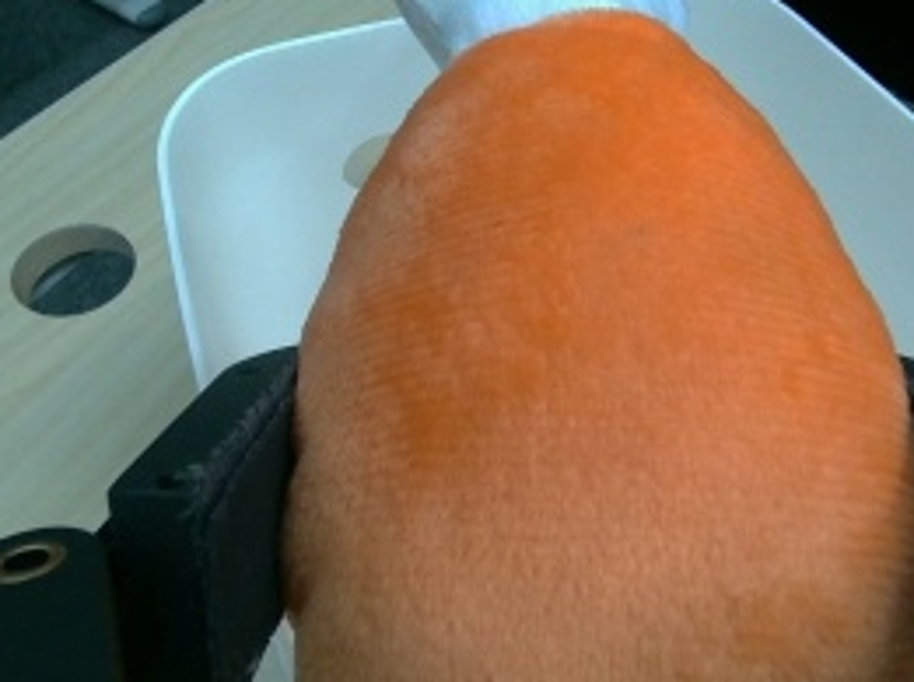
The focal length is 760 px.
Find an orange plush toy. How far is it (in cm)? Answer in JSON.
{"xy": [607, 550], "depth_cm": 6.3}
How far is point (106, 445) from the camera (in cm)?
28.3
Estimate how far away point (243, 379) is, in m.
0.084
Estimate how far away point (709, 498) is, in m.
0.064
